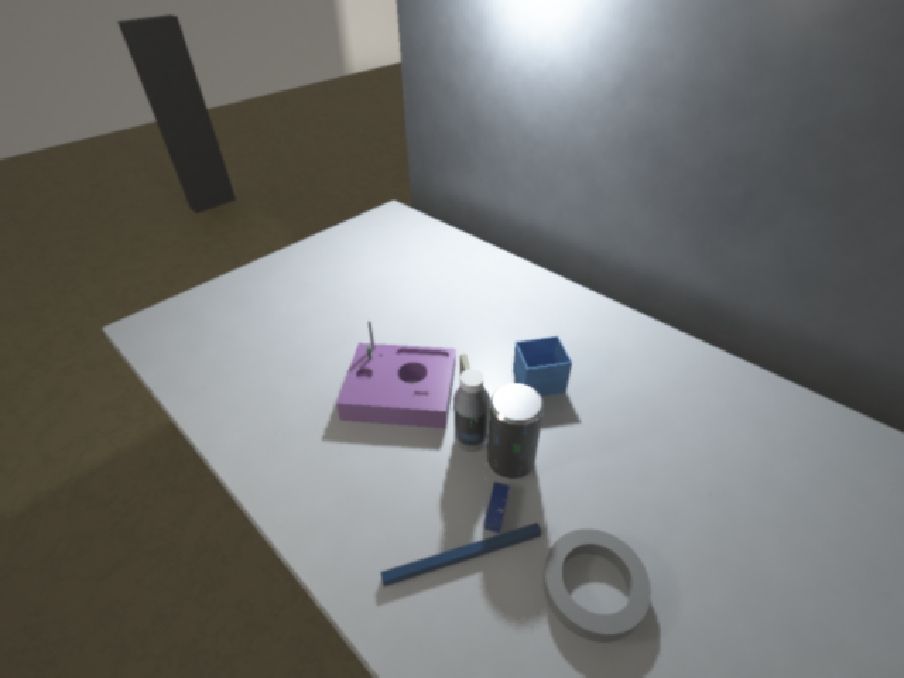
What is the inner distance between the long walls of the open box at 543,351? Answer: About 5.9 cm
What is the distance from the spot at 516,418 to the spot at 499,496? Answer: About 11.3 cm
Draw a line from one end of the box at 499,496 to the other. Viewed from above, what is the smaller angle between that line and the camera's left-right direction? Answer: About 74°
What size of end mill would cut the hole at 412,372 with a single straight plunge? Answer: About 4.6 cm
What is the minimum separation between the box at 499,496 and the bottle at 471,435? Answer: About 6.3 cm
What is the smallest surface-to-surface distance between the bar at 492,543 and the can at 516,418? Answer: About 6.9 cm
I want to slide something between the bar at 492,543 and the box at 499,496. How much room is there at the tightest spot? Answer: About 0.7 cm
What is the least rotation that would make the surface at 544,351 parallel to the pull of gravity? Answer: About 0°
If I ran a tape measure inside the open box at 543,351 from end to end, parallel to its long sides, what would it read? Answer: About 6.7 cm
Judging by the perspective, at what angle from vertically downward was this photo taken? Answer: About 49°
